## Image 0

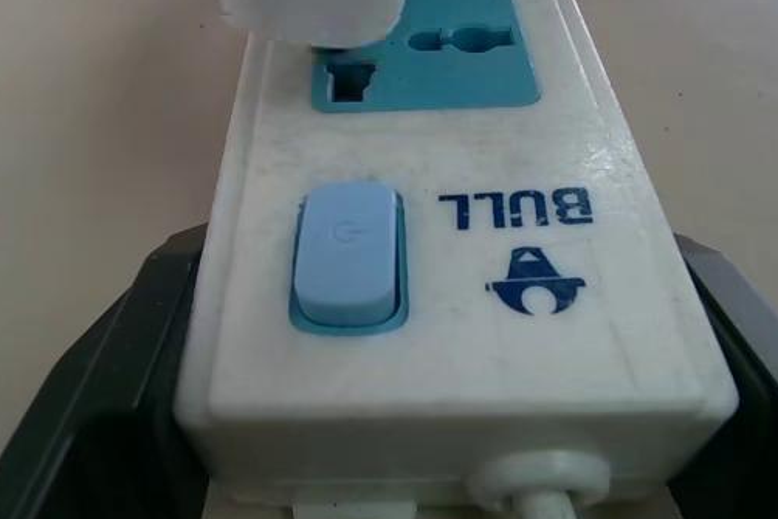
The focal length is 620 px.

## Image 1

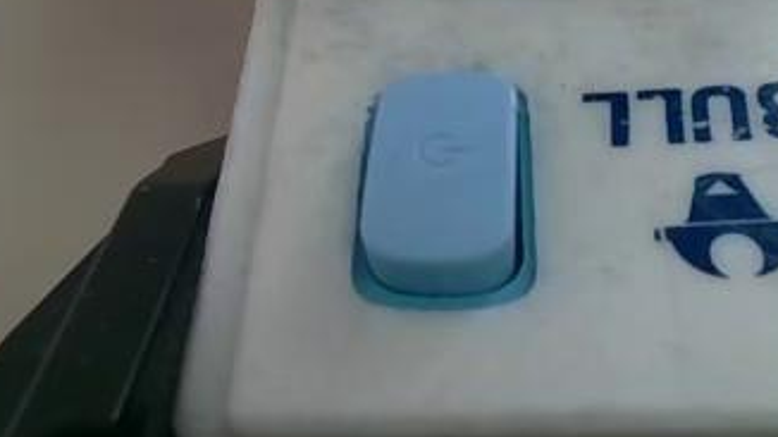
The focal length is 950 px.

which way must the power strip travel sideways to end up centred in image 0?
left
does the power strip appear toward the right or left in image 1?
right
